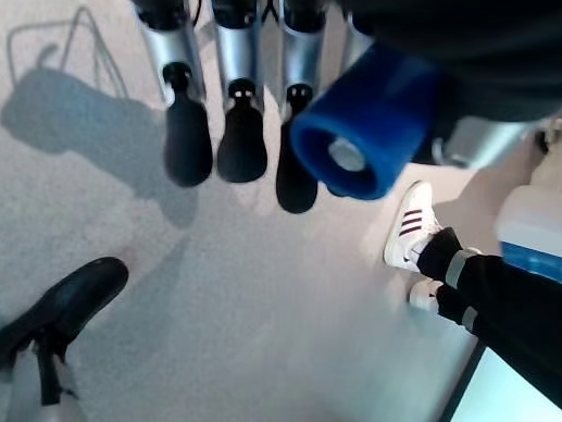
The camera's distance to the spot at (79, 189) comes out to 0.486 metres.
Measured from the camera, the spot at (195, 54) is 0.116 metres away.
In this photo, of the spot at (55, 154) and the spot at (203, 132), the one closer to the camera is the spot at (203, 132).
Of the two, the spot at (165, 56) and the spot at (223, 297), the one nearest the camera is the spot at (165, 56).
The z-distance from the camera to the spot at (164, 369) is 0.597 metres.
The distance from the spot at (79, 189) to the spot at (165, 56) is 0.449 metres.
